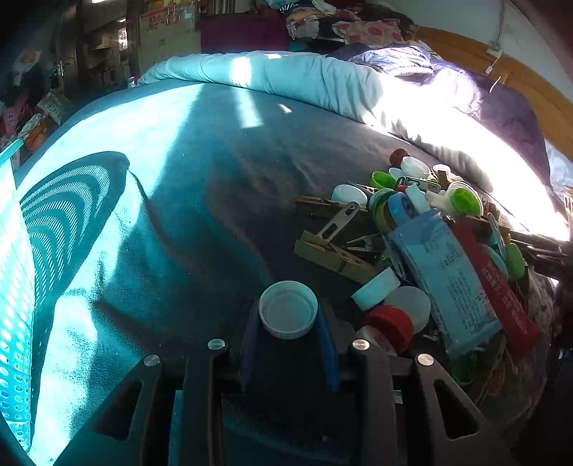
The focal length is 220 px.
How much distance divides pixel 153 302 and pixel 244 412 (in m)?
0.078

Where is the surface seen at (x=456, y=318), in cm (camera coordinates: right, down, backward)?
(10.6, 4.6, -10.1)

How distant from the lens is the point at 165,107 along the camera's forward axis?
0.352 meters

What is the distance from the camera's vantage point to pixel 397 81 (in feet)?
0.972

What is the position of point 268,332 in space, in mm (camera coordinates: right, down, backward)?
(-10, 46, -109)

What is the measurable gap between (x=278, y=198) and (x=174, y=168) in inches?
4.76

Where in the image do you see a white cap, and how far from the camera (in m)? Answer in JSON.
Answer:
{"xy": [288, 310], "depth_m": 0.113}

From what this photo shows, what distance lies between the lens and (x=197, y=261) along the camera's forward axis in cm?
13.0

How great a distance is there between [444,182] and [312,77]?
337 millimetres

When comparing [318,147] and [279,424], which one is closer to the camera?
[279,424]

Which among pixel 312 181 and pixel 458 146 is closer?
pixel 312 181

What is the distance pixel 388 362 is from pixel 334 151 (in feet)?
0.832

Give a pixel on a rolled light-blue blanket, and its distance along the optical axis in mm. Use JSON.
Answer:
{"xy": [287, 79], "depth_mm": 372}

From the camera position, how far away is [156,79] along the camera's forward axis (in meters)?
0.600

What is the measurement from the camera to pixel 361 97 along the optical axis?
328 mm

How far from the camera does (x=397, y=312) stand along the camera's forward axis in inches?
3.92

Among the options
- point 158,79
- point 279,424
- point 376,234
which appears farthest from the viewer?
point 158,79

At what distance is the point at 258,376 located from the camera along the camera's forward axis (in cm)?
9.3

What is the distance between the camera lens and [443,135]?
0.281 m

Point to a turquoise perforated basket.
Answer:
(14,287)
